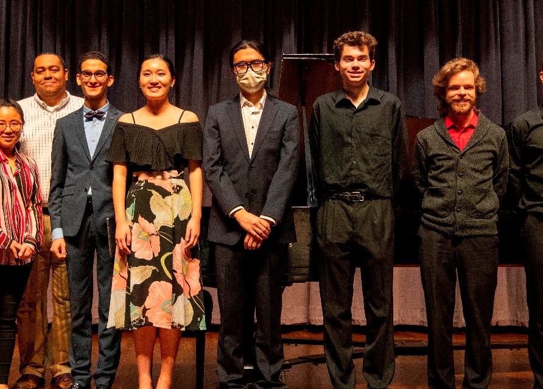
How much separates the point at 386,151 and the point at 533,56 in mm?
3771

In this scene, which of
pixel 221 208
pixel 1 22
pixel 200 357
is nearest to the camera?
pixel 221 208

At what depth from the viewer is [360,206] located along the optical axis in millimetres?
3144

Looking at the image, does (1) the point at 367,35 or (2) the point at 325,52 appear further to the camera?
(2) the point at 325,52

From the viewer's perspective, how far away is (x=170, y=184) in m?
3.19

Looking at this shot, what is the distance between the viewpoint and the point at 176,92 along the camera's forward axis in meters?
6.15

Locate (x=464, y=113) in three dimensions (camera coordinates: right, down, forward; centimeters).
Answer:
(85, -36, 316)

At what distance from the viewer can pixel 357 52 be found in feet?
10.4

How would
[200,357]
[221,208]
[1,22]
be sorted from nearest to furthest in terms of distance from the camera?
1. [221,208]
2. [200,357]
3. [1,22]

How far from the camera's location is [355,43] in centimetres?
318

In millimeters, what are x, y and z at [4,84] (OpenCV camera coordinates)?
(-2310, -949, 6014)

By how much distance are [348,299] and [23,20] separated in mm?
4267

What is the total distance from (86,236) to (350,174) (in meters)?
1.29

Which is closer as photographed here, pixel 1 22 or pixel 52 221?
pixel 52 221

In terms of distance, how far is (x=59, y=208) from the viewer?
11.2 feet

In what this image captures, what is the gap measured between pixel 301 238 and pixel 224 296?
496 millimetres

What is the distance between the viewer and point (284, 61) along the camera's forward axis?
3.86m

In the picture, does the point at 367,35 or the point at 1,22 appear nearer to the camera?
the point at 367,35

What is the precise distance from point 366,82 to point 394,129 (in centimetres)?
27

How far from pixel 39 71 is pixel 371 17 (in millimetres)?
3425

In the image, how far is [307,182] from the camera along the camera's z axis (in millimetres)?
3446

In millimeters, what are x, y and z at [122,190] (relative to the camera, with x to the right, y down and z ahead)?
(-674, -20, 3206)

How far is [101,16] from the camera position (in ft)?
20.1
